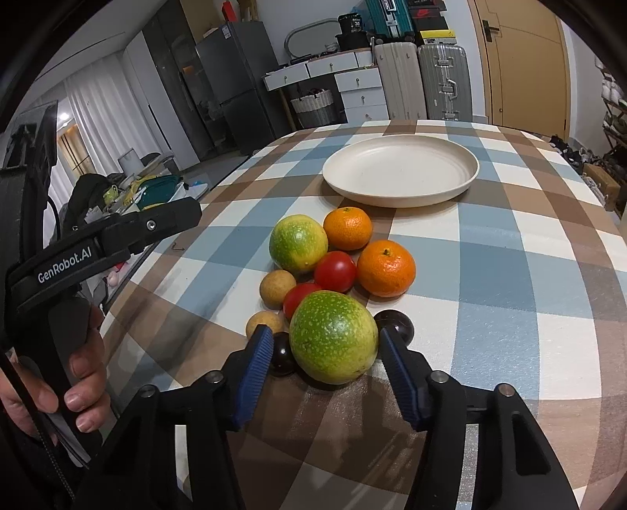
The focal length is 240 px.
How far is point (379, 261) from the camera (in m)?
0.152
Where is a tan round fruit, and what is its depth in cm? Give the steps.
Position in the image: (277, 282)
Endpoints: (265, 302), (287, 271)
Span in the image = √((287 - 265)² + (302 - 271)²) = 38 px
Actual span ≈ 2.9 cm
Distance from the camera = focal length × actual span / span in the image = 240 × 2.9 / 38 = 18.3 cm
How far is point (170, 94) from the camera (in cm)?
195.1
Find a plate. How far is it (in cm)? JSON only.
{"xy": [395, 170], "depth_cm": 28.9}
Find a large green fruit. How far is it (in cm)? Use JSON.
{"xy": [334, 337], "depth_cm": 10.9}
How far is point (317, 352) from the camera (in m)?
0.110
